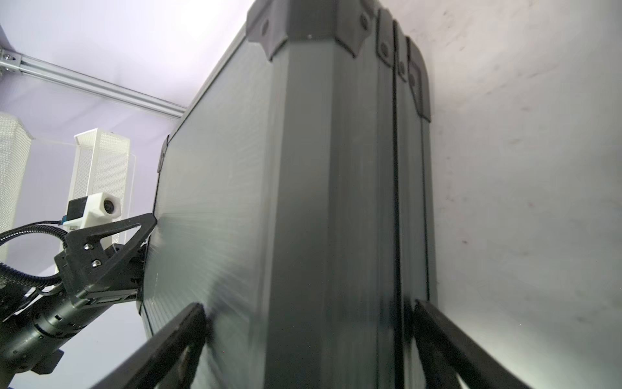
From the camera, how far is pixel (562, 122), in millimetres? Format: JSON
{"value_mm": 94}
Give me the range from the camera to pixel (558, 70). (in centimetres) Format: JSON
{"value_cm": 10}
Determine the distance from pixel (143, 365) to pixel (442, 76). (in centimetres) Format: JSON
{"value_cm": 19}
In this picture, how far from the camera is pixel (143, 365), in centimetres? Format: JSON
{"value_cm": 6}
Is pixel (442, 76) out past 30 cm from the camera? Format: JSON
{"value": false}
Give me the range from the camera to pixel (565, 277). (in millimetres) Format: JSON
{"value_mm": 89}
